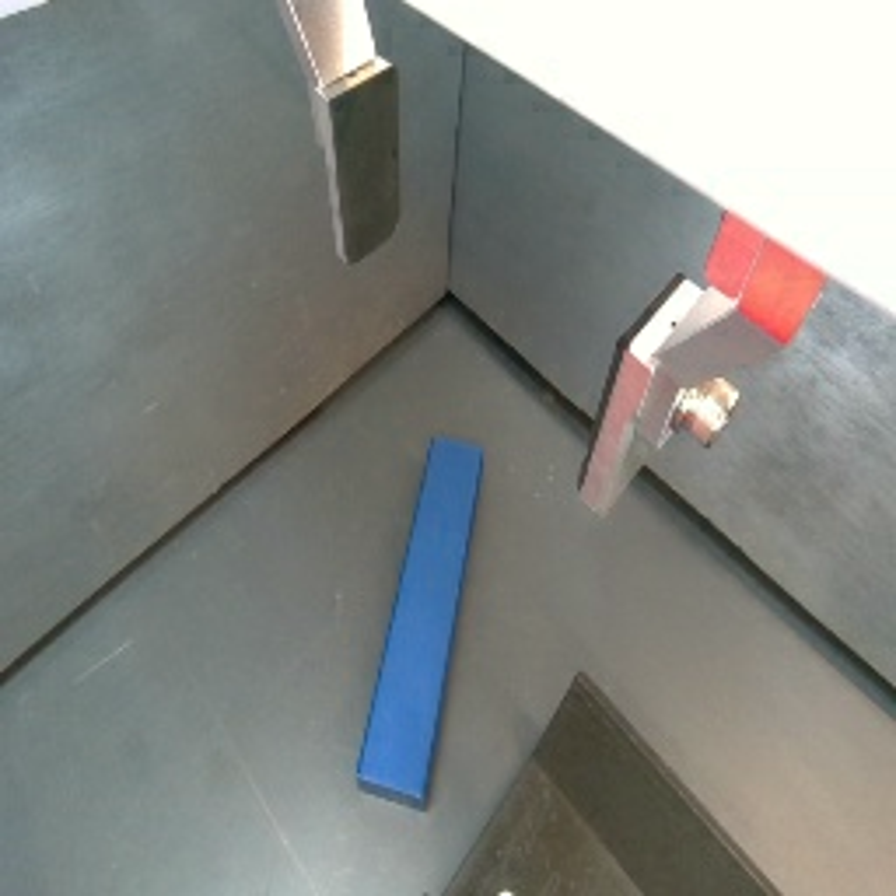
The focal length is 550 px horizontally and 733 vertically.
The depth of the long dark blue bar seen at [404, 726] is 0.253 meters.
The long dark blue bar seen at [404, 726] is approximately 0.030 meters in width.
